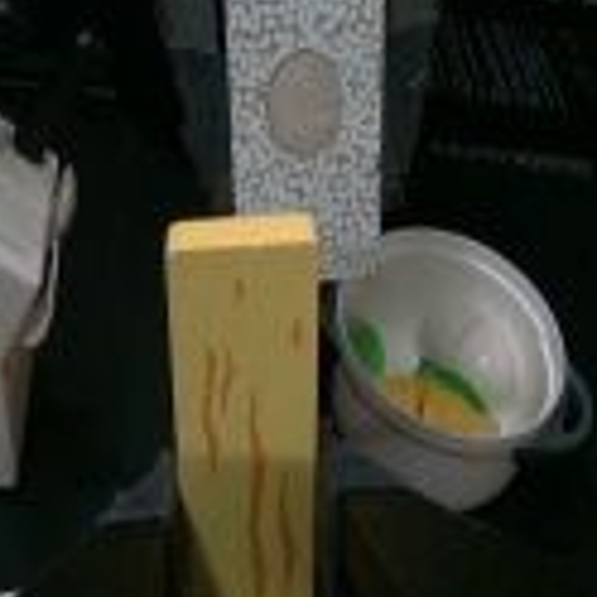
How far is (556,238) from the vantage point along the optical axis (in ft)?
1.730

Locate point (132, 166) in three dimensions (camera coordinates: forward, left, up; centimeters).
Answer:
(50.7, 11.2, 6.7)

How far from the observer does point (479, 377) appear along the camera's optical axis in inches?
16.20

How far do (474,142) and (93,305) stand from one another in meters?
0.311

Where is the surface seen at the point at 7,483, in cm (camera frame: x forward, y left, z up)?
(35.2, 14.1, -6.7)

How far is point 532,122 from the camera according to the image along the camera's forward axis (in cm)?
60.0

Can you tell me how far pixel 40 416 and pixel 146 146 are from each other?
0.624ft

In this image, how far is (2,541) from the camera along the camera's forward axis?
338mm

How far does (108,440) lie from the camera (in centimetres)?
37.9

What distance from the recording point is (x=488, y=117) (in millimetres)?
596

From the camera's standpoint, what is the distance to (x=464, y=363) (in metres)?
0.416

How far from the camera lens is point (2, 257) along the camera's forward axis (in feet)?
0.953
